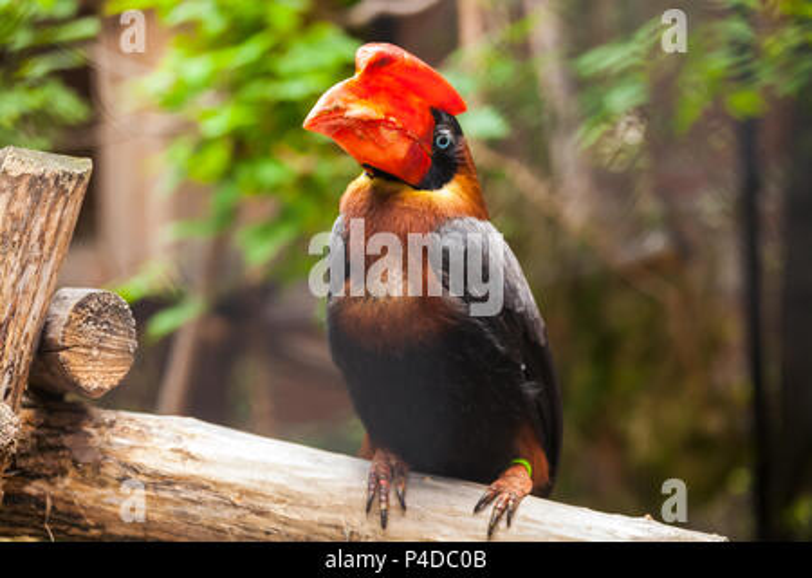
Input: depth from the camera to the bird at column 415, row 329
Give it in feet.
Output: The z-distance from the camera to the bird at column 415, row 329 is 3.4 feet.
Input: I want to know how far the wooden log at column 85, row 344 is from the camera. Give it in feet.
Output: Seen from the camera, the wooden log at column 85, row 344 lies at a depth of 3.6 feet.
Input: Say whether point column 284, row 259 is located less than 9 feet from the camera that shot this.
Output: yes
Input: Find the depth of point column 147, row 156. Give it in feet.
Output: Along the camera's viewing axis, point column 147, row 156 is 4.7 feet out.
